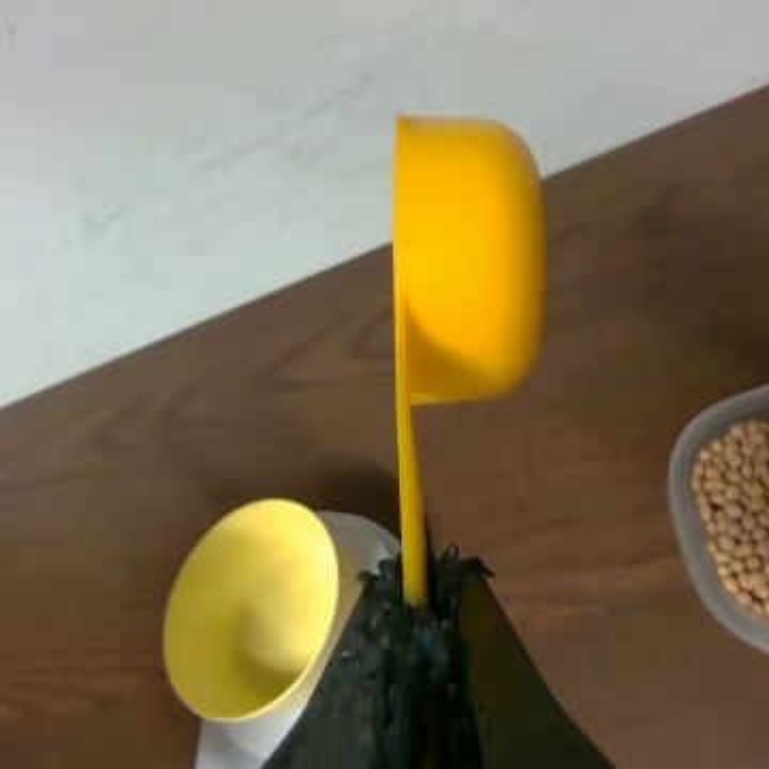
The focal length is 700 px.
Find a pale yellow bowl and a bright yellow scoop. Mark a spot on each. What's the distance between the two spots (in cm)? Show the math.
Pale yellow bowl: at (255, 588), depth ≈ 42.8 cm
Bright yellow scoop: at (468, 193), depth ≈ 11.6 cm
Offset in the image plane ≈ 19.0 cm
Depth offset = 42.8 - 11.6 = 31.2 cm
Distance = √(offset in the image plane² + depth offset²) = √(19.0² + 31.2²) = 36.5 cm
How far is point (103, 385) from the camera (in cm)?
71.2
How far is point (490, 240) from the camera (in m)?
0.12
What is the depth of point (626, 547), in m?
0.38
